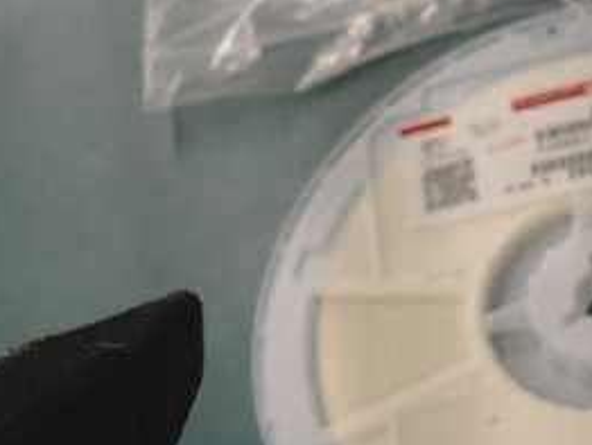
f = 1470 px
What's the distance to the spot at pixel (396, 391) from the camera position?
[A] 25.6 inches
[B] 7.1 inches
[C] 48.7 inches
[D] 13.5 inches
[D]
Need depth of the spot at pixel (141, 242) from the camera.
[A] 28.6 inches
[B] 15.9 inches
[B]
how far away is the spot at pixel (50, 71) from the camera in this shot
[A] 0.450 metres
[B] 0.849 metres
[A]
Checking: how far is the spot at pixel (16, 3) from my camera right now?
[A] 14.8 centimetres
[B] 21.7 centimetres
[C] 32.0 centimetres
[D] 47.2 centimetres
[D]
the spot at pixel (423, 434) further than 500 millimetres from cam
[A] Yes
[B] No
[B]
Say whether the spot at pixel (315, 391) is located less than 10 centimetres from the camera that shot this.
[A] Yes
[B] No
[B]
